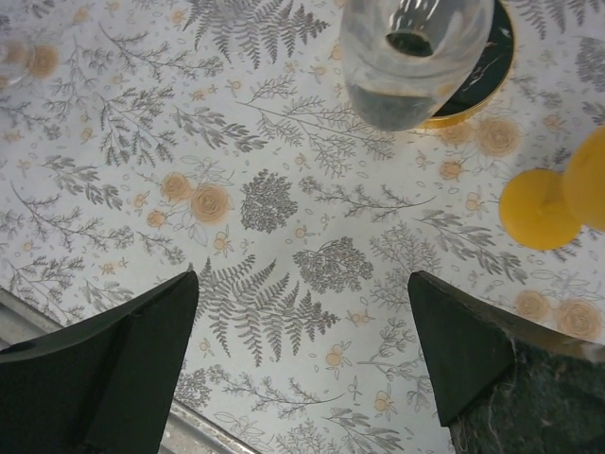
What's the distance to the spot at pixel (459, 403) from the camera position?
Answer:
102 millimetres.
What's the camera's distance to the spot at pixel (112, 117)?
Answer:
396 millimetres.
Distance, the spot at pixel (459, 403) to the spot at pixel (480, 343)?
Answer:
24 millimetres.
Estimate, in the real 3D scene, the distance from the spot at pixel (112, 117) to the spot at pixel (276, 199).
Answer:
203 millimetres.
